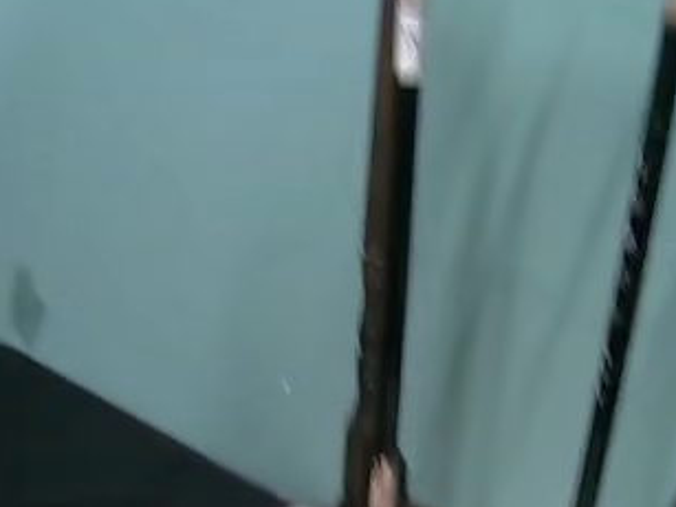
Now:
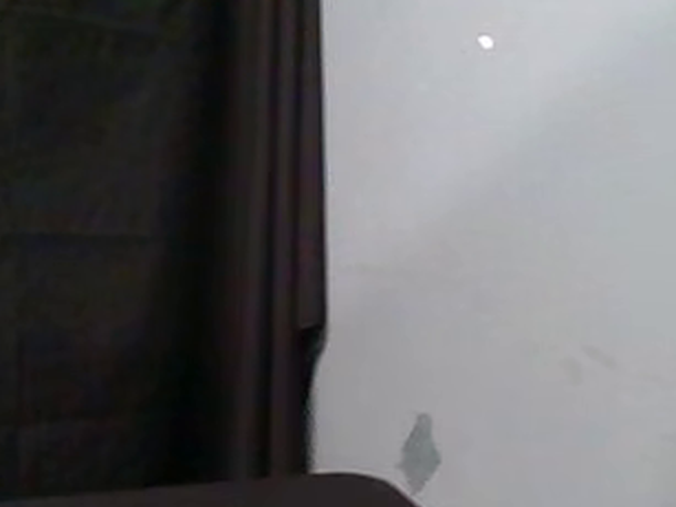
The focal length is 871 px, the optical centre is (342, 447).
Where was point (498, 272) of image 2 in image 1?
[59, 112]
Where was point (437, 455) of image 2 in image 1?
[41, 305]
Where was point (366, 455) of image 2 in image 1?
out of view
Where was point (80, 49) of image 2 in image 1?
out of view
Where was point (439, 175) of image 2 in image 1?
out of view
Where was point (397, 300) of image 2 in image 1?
out of view
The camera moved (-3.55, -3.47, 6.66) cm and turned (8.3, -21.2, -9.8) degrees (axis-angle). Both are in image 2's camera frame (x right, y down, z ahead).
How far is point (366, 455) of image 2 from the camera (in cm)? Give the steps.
In image 1: out of view, so can't triangulate
Estimated depth ≈ 85.0 cm
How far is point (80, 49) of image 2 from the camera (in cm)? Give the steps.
In image 1: out of view, so can't triangulate
Estimated depth ≈ 77.5 cm
